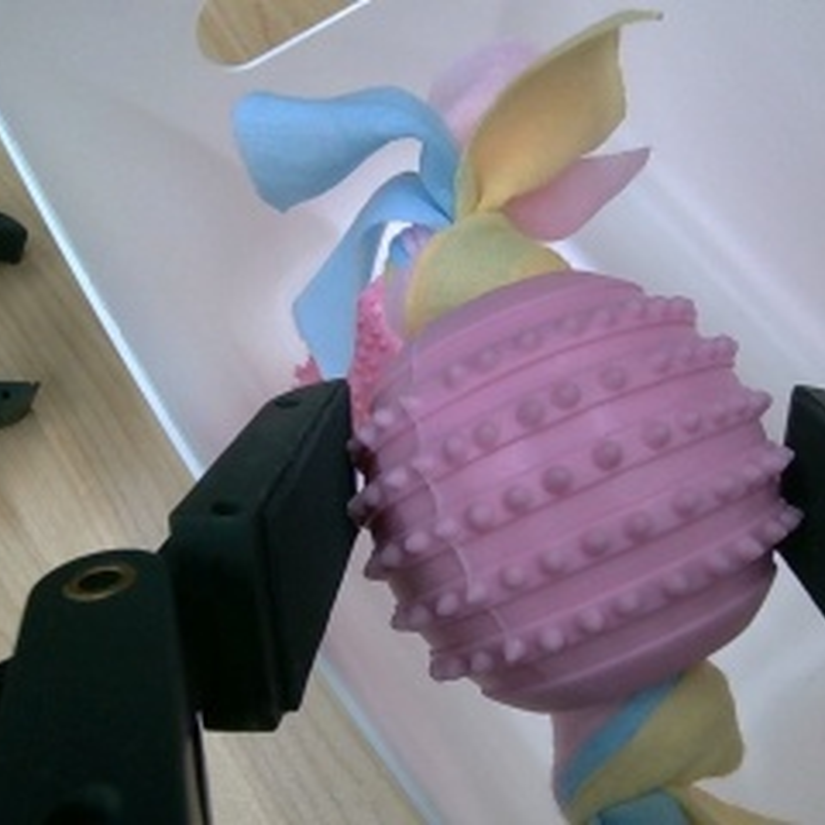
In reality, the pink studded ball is 0.050 m wide.
